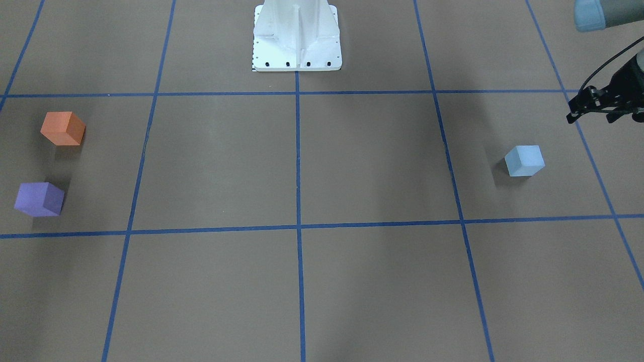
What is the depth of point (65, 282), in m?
0.756
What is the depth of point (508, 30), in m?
1.141
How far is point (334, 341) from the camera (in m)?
0.732
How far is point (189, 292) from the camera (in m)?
0.758
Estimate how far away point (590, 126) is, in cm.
100.2
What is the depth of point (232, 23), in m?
1.094
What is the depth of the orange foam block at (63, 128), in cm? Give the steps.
Endpoints: (63, 111), (63, 145)
Physical size ≈ 8.5 cm
Apparent size = 145 − 111 = 34 px
Focal length ≈ 350 px
Depth = focal length × physical size ÷ apparent size = 350 × 8.5 ÷ 34 = 87.5 cm
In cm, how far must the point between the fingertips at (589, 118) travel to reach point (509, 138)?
20.8
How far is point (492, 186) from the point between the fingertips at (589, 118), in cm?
25.0
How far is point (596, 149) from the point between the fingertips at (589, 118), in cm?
26.5
